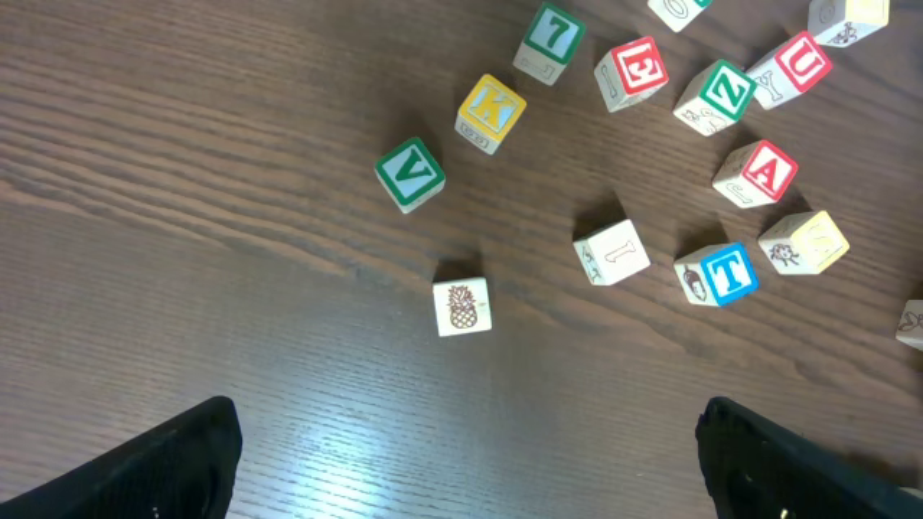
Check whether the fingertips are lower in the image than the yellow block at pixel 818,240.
yes
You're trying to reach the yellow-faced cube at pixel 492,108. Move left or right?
right
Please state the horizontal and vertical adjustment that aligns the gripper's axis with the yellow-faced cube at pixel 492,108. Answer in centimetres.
right by 1.6 cm; up by 3.2 cm
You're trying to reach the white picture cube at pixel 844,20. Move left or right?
right
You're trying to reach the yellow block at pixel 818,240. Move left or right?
right
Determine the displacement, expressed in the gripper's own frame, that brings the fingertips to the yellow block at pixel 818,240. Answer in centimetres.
right by 22.0 cm; down by 4.3 cm; forward by 19.4 cm
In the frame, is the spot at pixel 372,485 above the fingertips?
no
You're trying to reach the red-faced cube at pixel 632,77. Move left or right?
right
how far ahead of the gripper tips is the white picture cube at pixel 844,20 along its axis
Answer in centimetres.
26.5 cm
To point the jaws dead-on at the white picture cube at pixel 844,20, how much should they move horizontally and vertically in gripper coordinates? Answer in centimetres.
right by 24.4 cm; up by 7.9 cm
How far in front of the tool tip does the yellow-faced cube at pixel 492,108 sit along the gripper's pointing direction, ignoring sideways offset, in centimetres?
20.9 cm
